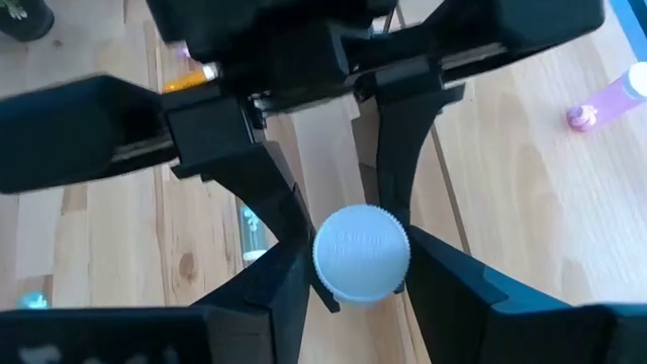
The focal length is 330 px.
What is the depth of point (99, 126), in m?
0.082
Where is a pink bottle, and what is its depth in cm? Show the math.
Pixel: (621, 96)
Edge pixels: (604, 88), (622, 113)
Apparent size = √((622 − 604)² + (113 − 88)²) = 31 px
True size ≈ 2.2 cm
Depth = focal length × true size / apparent size = 330 × 2.2 / 31 = 23.4 cm
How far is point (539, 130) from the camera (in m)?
0.272
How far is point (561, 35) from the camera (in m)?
0.097
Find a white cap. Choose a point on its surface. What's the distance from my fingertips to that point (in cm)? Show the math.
Where the fingertips would meet: at (362, 238), depth ≈ 10.9 cm
White cap: at (360, 251), depth ≈ 8.9 cm
Forward = object depth − fingertip depth = 8.9 − 10.9 = -2.0 cm
Right of the fingertips ≈ -0.2 cm
Down from the fingertips ≈ 0.0 cm
Total distance = √(forward² + right² + down²) = √((-2.0)² + (-0.2)² + 0.0²) = 2.0 cm
